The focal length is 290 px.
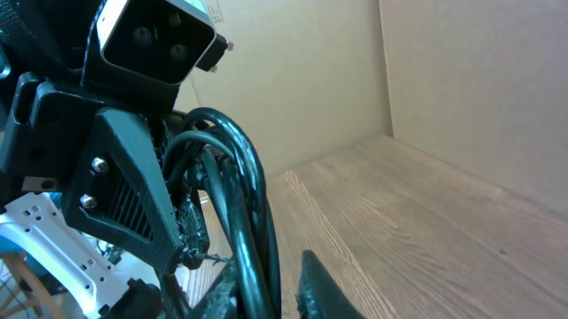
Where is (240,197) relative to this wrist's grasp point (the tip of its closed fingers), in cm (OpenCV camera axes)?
(-1.3, -2.3, -0.4)

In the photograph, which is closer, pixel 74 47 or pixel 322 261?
pixel 74 47

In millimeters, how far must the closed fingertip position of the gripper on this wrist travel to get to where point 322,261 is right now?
546

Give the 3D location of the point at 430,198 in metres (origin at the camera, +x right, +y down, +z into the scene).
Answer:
(0.355, 0.095, 0.683)

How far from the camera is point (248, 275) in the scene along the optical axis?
0.238 feet

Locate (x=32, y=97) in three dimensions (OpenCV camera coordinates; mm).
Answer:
(-112, -27, 128)

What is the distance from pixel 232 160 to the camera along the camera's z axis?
10.2 centimetres

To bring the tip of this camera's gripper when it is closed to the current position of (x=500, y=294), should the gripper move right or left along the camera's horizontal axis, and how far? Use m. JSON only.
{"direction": "right", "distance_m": 0.337}

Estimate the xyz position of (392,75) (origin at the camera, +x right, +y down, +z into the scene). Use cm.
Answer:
(35.8, -26.6, 92.5)

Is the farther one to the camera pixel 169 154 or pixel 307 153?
pixel 307 153

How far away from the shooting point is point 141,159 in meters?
0.13

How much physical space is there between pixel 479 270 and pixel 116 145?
57.5cm

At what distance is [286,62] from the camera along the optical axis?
0.95m

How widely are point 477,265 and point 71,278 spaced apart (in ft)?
2.10

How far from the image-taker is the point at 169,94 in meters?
0.16

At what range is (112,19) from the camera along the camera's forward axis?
12.5 centimetres

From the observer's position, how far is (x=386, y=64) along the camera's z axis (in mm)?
941

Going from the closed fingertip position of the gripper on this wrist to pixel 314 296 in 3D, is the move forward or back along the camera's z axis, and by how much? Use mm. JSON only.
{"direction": "back", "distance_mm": 31}

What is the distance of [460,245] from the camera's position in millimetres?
539

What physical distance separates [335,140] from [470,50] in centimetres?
52.5

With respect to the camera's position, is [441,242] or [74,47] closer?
[74,47]

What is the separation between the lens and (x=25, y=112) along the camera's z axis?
12.9 cm

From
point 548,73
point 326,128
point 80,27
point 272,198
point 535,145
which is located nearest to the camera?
point 80,27

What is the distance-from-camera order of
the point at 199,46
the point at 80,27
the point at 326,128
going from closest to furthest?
1. the point at 199,46
2. the point at 80,27
3. the point at 326,128

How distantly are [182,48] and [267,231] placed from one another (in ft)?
0.35

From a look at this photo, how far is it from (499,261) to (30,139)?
63.0 centimetres

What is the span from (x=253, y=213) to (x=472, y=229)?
0.62 meters
